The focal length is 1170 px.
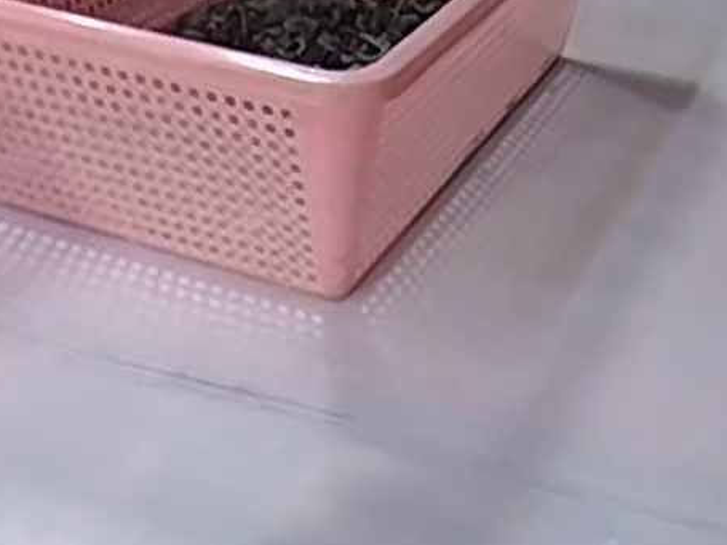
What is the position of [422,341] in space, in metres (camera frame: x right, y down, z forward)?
(0.026, 0.030, 0.515)

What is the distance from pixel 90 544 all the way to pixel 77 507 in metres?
0.020

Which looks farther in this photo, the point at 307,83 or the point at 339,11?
the point at 339,11

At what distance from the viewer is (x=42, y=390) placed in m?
0.479

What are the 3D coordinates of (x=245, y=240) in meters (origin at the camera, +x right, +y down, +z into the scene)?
(-0.053, -0.015, 0.538)

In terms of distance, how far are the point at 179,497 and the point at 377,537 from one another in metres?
0.075

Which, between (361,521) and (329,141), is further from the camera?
(329,141)

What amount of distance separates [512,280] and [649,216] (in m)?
0.097

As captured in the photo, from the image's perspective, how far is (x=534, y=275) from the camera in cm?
56.5

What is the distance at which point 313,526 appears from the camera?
0.420 m

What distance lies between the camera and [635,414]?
474mm

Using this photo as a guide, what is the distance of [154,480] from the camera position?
439 millimetres

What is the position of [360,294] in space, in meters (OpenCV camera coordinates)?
(-0.001, 0.010, 0.548)

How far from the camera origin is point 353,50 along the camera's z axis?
713mm

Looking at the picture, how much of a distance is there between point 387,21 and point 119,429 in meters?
0.364

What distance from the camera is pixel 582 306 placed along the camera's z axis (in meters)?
0.542

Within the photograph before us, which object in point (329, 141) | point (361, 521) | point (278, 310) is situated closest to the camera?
point (361, 521)

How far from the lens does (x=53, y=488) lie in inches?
17.10

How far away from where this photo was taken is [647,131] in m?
0.672

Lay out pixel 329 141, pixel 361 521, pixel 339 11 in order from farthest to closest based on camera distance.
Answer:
pixel 339 11 → pixel 329 141 → pixel 361 521

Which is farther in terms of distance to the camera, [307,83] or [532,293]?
[532,293]

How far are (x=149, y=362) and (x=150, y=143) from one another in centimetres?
9.8
